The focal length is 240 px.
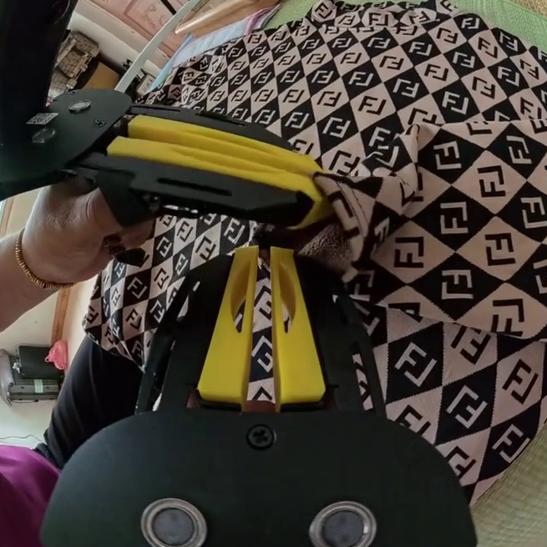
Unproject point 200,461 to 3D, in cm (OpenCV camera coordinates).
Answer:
(-1.5, 4.1, 4.1)

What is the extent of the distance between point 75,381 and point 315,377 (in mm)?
563

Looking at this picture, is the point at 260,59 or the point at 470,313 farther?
the point at 260,59

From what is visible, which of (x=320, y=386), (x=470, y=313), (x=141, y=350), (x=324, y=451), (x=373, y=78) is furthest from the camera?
(x=141, y=350)

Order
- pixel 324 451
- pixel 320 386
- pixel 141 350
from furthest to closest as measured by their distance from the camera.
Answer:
pixel 141 350, pixel 320 386, pixel 324 451

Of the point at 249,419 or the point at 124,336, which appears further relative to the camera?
the point at 124,336

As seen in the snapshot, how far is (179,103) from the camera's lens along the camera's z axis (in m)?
0.448

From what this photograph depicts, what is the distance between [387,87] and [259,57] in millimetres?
273

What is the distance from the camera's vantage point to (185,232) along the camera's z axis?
323 mm

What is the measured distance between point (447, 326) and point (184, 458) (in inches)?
7.83

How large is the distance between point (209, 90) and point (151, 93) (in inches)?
9.60

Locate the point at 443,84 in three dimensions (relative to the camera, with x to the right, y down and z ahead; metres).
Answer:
(0.194, -0.206, 0.171)

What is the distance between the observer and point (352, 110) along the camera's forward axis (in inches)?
8.76

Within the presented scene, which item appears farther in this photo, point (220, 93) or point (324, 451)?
point (220, 93)

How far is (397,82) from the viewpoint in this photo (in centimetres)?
19.9

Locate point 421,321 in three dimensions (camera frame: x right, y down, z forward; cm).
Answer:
(12.2, 4.0, 17.3)

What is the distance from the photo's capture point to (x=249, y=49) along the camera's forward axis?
1.120ft

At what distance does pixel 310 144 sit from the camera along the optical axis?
243 mm

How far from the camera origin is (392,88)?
20.2 cm

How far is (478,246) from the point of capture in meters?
0.140

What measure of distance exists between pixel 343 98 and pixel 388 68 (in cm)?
7.6

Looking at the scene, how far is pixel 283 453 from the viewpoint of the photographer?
0.044 metres

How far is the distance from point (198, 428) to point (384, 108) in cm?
30.1
